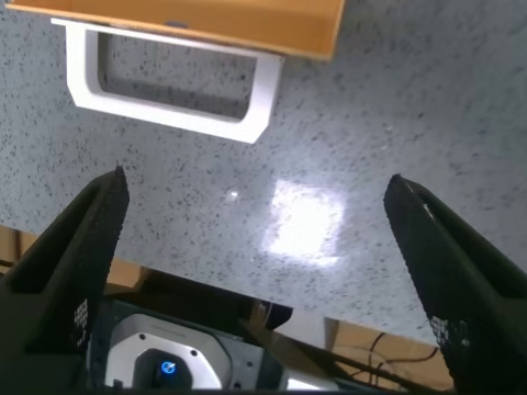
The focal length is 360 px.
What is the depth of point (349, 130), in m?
0.249
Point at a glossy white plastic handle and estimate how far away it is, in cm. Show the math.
Location: (243, 130)
Endpoints: (67, 59), (274, 101)
Span in the image = √((274 − 67)² + (101 − 59)²) = 211 px
Actual span ≈ 14.6 cm
Depth = focal length × actual span ÷ span in the image = 360 × 14.6 ÷ 211 = 24.9 cm
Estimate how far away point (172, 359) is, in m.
0.400
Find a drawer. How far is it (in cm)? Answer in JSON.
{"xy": [287, 26], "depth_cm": 22.3}
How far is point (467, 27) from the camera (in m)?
0.215
